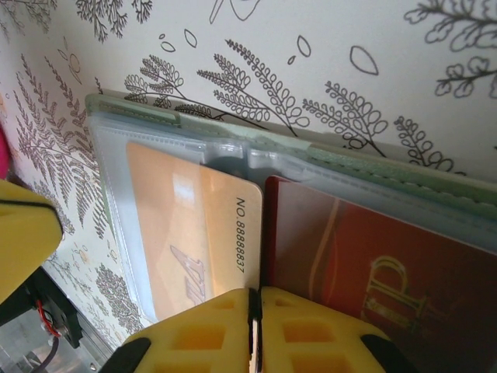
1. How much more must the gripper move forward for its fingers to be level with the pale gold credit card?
Along the tool axis, the pale gold credit card sits beyond the tool tip by 11 millimeters.
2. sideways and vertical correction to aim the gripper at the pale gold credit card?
The end effector points straight at the pale gold credit card after shifting 16 millimeters left and 25 millimeters up.
